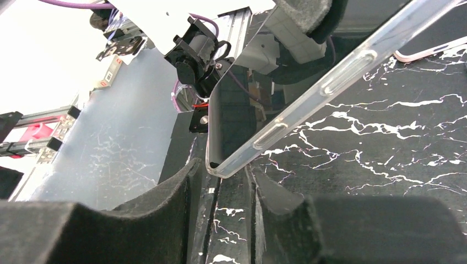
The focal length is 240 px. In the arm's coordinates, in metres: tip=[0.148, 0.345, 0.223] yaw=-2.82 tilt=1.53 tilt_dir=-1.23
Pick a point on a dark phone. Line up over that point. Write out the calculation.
Dark phone: at (233, 121)
Going straight down, the gripper lands at: (221, 162)
Error right in the picture: about 0.018 m
Error up in the picture: about 0.008 m
Picture right, in the arm's axes = (cos(yaw), sin(yaw)) = (cos(-2.82), sin(-2.82)) = (-0.949, -0.316)
Picture up, in the arm's axes = (-sin(yaw), cos(yaw)) = (0.316, -0.949)
Move = error right * picture right + error up * picture up = 0.018 * (-0.949, -0.316) + 0.008 * (0.316, -0.949) = (-0.015, -0.013) m
Goal = tip + move = (0.148, 0.345) + (-0.015, -0.013) = (0.133, 0.332) m
Length of the move = sqrt((-0.015)^2 + (-0.013)^2) = 0.01985 m
Lined up already (within 0.02 m)? 0.01985 < 0.02, so yes
